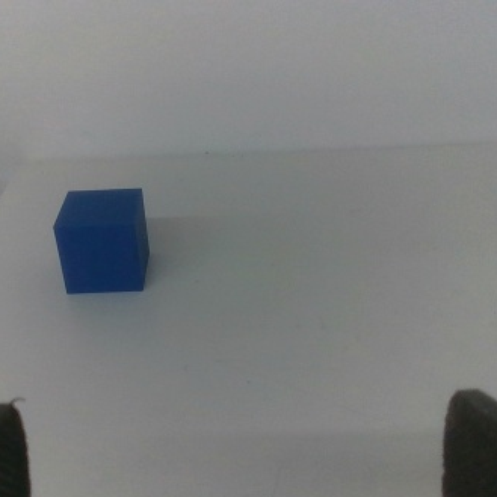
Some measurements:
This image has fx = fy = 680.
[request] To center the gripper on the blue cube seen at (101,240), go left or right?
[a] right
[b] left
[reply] [b] left
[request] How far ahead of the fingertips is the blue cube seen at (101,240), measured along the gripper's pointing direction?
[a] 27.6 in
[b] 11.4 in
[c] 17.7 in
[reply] [b] 11.4 in
